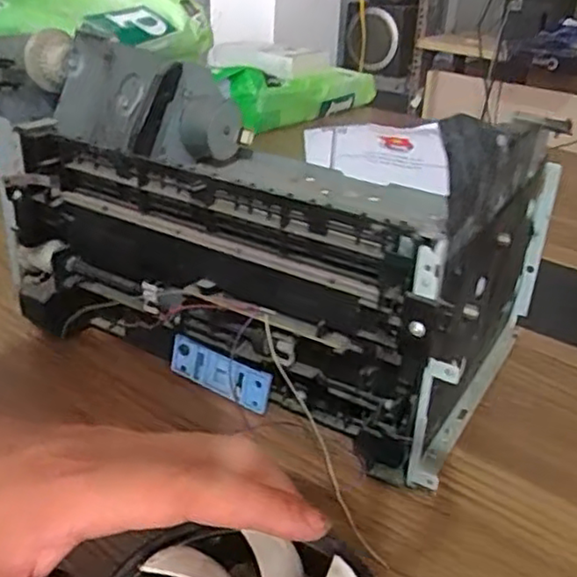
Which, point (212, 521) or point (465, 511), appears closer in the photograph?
point (212, 521)

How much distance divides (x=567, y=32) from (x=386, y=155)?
126.6 cm

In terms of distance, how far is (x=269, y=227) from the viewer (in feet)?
1.086

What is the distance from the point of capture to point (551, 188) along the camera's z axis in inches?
17.13

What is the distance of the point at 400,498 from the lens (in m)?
0.343

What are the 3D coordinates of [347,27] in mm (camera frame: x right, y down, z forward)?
(196, -860, 2122)

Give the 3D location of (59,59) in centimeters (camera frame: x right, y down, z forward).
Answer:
(-14.3, -14.4, 41.6)

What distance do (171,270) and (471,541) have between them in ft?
0.694

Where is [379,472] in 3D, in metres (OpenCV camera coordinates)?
(0.049, 0.098, 0.349)

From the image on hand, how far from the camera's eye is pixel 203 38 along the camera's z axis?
2.814 feet

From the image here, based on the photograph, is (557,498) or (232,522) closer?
(232,522)

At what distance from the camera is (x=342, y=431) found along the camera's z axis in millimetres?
380

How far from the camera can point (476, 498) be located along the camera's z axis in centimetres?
34.3

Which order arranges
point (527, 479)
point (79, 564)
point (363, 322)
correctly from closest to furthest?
1. point (79, 564)
2. point (363, 322)
3. point (527, 479)

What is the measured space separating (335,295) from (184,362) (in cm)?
14.1

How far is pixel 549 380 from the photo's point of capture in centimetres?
43.7

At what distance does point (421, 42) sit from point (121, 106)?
5.713ft

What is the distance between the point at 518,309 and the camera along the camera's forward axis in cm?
48.0

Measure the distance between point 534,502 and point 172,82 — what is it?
37.1 cm

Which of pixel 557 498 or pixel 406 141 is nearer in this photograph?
pixel 557 498

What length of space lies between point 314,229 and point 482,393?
0.181 metres

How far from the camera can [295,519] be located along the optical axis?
0.212 metres

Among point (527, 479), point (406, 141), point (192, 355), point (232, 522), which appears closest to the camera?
point (232, 522)
